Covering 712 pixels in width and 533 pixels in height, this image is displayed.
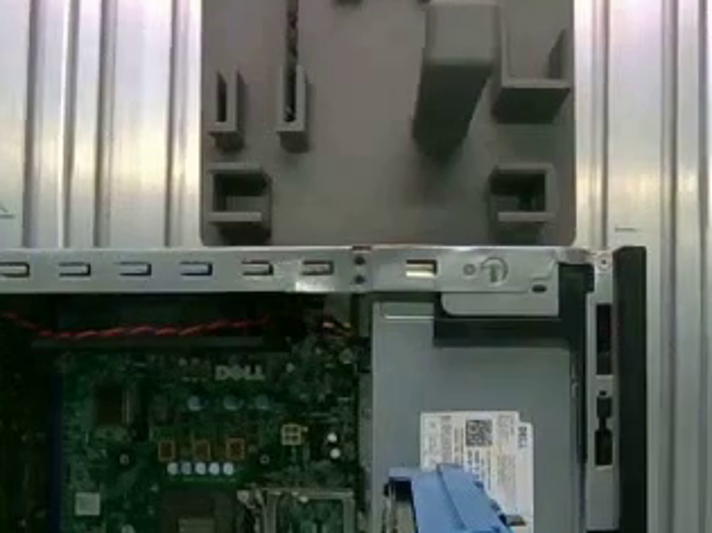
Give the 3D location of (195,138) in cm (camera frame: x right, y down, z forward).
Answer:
(-8.9, -7.1, 51.5)

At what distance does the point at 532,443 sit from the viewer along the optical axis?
1.094 ft

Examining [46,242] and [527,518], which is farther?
[46,242]

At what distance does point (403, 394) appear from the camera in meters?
0.338

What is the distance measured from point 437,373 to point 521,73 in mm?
232

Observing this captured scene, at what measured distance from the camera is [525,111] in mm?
494

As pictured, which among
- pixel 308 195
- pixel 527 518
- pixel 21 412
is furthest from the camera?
pixel 308 195

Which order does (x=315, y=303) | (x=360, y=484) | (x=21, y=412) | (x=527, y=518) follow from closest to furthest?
(x=527, y=518) < (x=315, y=303) < (x=21, y=412) < (x=360, y=484)

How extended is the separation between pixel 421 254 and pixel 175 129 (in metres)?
0.235

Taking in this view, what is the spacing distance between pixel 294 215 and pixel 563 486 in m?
0.233

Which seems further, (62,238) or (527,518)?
(62,238)

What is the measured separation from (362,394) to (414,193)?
0.115 meters

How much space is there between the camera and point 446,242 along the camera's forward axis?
0.498 meters

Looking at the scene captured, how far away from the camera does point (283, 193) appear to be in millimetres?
503

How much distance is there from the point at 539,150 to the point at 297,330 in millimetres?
190

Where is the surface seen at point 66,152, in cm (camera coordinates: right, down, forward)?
(-16.1, -6.3, 51.7)

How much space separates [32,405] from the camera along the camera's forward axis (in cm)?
44.7

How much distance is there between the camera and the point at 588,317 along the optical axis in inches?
12.97

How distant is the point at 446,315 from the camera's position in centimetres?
33.1

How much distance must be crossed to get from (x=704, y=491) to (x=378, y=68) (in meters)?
0.299

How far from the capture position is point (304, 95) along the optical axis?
48.5cm

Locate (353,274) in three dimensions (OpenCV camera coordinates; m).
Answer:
(0.000, 0.003, 0.331)

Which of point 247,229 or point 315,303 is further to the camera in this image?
point 247,229
